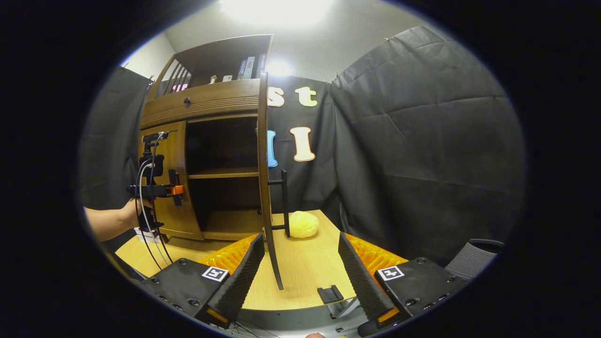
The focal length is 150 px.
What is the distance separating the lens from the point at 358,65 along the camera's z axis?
81.9cm

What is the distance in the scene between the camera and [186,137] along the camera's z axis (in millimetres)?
399

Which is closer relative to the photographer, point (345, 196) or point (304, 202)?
point (345, 196)

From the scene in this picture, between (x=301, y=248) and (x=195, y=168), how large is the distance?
60.8 cm

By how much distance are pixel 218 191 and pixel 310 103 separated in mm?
1210

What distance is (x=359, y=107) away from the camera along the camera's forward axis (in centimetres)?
89.9

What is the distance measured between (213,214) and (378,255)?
867mm

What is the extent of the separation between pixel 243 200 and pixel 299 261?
21.43 inches

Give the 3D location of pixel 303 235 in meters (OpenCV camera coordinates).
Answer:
(0.006, 0.347, 0.680)

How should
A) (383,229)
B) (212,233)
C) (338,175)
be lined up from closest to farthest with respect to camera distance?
(212,233) → (383,229) → (338,175)

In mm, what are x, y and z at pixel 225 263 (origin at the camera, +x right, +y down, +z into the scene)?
(-55, 75, 81)

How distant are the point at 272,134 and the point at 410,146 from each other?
1.016 metres

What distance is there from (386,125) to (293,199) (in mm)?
1012

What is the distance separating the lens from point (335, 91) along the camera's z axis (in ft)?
4.158

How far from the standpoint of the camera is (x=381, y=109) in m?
0.687

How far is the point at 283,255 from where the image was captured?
0.554 m

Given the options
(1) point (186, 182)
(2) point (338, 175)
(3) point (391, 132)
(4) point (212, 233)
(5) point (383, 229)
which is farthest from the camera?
(2) point (338, 175)

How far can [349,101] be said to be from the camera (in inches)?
40.24

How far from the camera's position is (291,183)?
1.314 m

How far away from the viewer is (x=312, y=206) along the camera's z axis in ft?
4.472

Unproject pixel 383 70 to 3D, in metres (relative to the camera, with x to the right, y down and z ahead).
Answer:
(0.476, -0.675, 0.587)

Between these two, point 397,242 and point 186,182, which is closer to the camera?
point 186,182

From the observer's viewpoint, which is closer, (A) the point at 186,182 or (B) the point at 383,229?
(A) the point at 186,182
